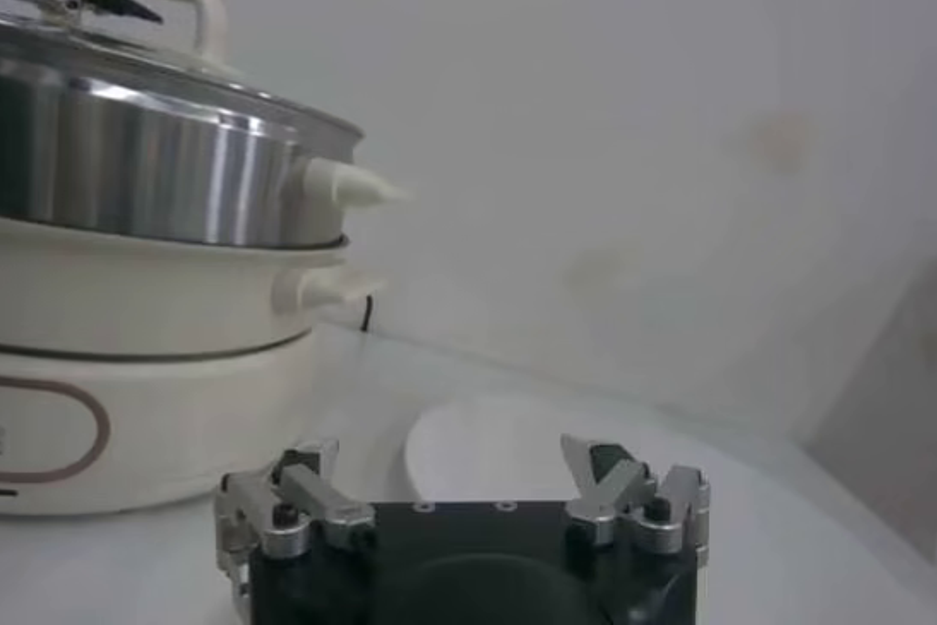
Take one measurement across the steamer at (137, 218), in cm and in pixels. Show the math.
Physical span ≈ 21.5 cm
Edge pixels: (137, 47), (137, 505)
Span in the image = 505 - 47 = 458 px
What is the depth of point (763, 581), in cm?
34.6
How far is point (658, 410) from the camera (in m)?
0.666
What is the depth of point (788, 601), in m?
0.332
